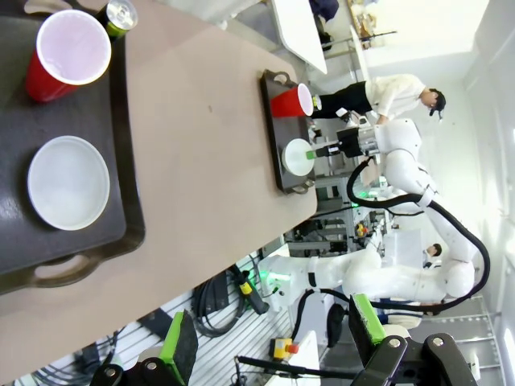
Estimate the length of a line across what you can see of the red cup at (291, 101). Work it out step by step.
True size ≈ 8.4 cm
Opposite edges: (290, 89), (293, 116)
Apparent size = √((293 − 290)² + (116 − 89)²) = 27 px
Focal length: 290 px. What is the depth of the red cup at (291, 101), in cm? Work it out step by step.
Depth = focal length × true size / apparent size = 290 × 8.4 / 27 = 90.2 cm
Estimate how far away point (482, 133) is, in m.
3.62
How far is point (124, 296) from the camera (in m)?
0.40
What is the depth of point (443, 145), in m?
4.09
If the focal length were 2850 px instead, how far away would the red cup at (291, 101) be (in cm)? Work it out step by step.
Depth = focal length × true size / apparent size = 2850 × 8.4 / 27 = 886.7 cm
